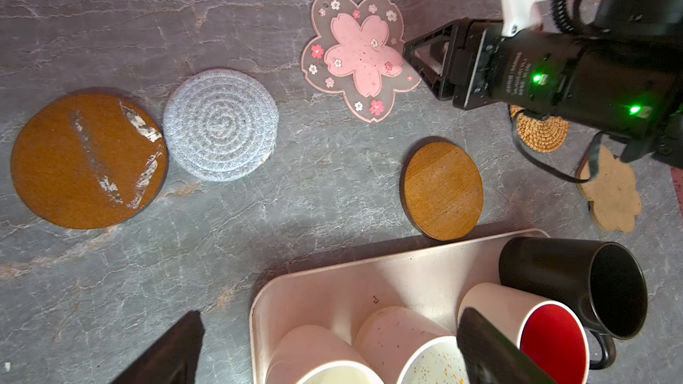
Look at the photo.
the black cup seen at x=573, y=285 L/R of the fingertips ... right
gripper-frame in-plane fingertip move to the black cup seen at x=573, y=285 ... right by 23.2cm; down by 12.7cm
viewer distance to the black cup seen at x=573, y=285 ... 26.6cm
